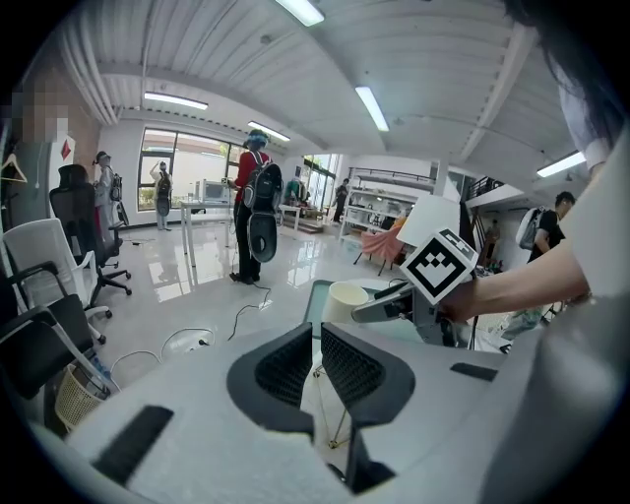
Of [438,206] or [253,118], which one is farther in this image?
[253,118]

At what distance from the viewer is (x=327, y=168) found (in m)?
5.39

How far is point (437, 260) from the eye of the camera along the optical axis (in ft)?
0.47

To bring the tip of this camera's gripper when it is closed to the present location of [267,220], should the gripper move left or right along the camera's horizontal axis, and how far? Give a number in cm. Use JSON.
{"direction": "left", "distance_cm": 45.2}

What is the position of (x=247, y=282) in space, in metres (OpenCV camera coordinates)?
(-0.733, 0.343, 1.510)

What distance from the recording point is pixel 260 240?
129.8cm

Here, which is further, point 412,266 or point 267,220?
point 267,220

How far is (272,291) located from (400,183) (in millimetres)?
3458

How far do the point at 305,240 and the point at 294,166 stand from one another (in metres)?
3.53

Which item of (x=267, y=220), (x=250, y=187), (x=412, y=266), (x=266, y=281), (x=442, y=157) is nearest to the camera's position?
(x=412, y=266)

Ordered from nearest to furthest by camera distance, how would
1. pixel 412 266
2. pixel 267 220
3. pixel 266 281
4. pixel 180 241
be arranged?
pixel 412 266, pixel 267 220, pixel 266 281, pixel 180 241

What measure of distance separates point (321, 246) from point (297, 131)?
9.818ft

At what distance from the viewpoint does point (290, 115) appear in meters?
2.68

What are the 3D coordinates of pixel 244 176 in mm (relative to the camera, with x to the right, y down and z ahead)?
(-632, -660, 1179)

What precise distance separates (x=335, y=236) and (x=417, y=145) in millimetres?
3341

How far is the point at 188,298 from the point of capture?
3.505ft

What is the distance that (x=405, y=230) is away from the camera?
0.45 m

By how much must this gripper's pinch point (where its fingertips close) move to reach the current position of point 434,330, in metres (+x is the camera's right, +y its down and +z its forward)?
(0.153, 0.055, 0.045)

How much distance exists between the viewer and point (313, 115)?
102.13 inches

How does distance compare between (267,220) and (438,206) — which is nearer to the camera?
(438,206)

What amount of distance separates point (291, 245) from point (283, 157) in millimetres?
3910

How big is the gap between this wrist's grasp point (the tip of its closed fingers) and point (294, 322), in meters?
1.18

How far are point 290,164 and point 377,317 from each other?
611.0 cm

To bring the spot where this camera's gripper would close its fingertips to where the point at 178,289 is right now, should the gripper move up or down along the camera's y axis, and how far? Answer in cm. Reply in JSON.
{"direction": "down", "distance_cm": 33.4}

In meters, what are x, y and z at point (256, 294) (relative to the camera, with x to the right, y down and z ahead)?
(-0.583, 0.440, 1.383)

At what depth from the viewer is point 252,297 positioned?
1.32 meters

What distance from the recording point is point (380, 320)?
202 mm
